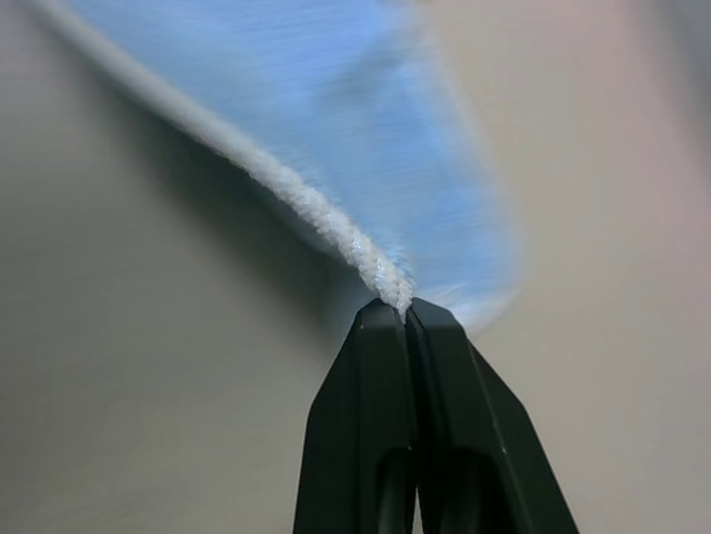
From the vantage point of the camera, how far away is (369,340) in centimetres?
7.3

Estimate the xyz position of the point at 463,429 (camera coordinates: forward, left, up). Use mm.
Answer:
(59, -15, -22)

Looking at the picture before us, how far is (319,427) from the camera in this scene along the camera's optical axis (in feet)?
0.205

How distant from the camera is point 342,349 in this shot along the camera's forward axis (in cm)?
7.6

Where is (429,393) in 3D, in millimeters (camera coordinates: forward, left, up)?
(65, -12, -19)

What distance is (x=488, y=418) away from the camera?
0.199 ft

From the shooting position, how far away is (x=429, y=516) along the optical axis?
0.066m

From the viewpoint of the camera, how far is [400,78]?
0.714ft

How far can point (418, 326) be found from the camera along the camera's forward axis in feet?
0.253

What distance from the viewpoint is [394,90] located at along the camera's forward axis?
21.4 centimetres

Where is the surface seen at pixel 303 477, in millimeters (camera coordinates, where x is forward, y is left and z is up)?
(58, 6, -28)

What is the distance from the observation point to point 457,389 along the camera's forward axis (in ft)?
0.209
